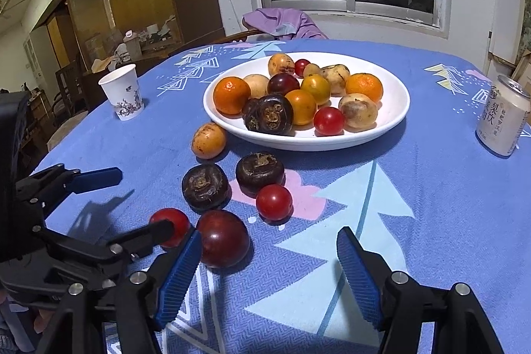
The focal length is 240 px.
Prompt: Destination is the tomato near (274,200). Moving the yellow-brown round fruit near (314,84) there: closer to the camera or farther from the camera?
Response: Closer

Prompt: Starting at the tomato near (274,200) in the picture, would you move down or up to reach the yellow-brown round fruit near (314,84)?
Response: Up

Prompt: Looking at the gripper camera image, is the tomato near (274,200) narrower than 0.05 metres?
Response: Yep

